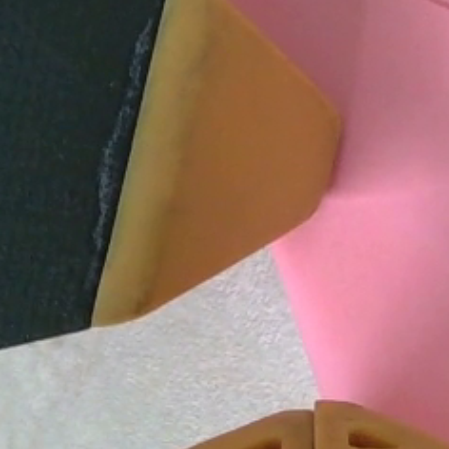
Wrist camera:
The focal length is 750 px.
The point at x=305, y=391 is 0 in above the work surface.
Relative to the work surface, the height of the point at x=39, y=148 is 2 in.
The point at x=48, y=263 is 2 in above the work surface.
